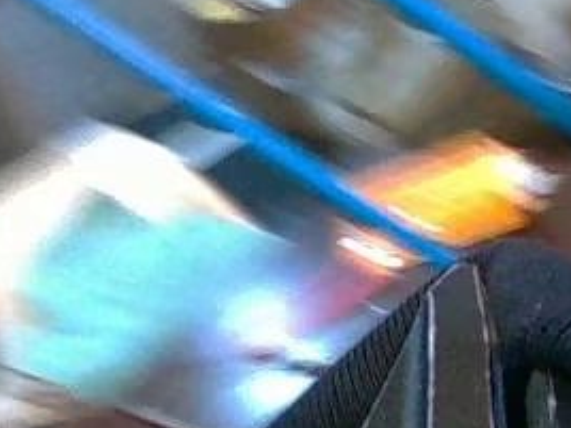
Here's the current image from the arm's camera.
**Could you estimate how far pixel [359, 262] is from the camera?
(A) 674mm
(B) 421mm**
(A)

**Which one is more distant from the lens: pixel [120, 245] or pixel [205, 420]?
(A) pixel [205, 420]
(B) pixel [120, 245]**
(B)

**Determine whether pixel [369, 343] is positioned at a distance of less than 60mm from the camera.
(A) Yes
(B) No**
(B)

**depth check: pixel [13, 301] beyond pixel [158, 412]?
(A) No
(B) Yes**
(B)

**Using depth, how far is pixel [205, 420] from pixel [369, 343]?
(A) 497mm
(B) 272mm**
(A)

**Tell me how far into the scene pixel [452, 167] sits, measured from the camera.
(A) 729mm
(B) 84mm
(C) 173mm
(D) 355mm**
(A)

